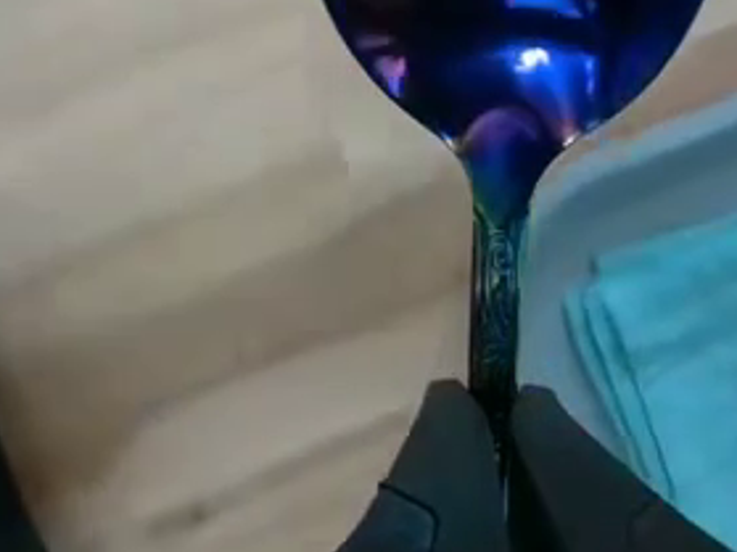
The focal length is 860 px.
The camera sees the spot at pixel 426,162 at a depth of 31.7 centimetres.
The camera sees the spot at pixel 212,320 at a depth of 32.0 centimetres.
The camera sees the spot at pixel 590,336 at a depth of 30.8 centimetres.
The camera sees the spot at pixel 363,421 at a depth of 32.0 centimetres.
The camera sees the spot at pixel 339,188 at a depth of 31.8 centimetres.
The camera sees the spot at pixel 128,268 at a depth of 32.0 centimetres.
